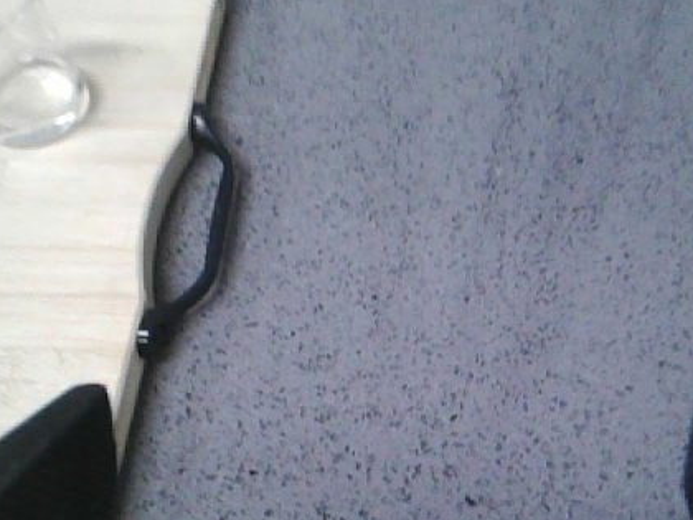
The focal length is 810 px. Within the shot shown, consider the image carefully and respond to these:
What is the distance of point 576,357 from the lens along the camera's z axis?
11.45 inches

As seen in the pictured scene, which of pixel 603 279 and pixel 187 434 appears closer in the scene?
pixel 187 434

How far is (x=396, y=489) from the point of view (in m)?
0.271

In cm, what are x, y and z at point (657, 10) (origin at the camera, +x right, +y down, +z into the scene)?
(15.3, -12.3, 38.4)

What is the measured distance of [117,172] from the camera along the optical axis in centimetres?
32.6

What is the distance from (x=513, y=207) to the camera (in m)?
0.327

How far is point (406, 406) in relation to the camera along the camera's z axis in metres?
0.285

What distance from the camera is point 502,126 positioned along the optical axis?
0.351m

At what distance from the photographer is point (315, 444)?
0.281 metres

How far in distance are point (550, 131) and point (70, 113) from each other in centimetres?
20.2

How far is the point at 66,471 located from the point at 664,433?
22.8 centimetres

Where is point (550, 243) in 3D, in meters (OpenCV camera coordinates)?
(0.081, -0.006, 0.317)

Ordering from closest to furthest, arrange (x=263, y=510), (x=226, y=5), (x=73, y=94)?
(x=263, y=510)
(x=73, y=94)
(x=226, y=5)

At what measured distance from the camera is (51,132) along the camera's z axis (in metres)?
0.332

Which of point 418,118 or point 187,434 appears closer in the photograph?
point 187,434

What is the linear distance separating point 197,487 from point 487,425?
9.9 cm

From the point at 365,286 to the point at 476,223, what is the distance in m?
0.053

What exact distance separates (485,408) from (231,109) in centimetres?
17.6

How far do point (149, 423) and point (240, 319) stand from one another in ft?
0.156

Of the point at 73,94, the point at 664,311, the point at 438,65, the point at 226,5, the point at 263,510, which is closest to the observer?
the point at 263,510

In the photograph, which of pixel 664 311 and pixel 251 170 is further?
pixel 251 170

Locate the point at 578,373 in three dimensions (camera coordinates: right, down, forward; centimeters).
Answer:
(8.3, 4.1, 28.7)

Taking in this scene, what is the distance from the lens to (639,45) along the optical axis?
1.221 ft
